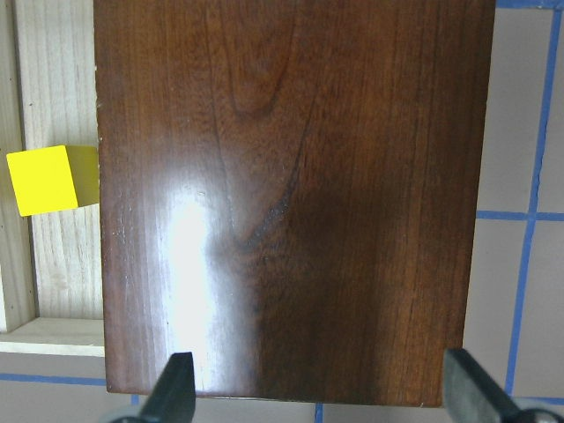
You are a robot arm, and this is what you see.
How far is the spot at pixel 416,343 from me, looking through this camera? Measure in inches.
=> That's 11.5 inches.
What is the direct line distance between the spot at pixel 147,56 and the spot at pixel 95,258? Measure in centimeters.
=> Approximately 20.3 centimeters.
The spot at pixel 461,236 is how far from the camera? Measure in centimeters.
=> Estimated at 28.1 centimeters.
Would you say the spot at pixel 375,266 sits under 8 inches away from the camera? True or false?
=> false
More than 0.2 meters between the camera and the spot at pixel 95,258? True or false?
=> true
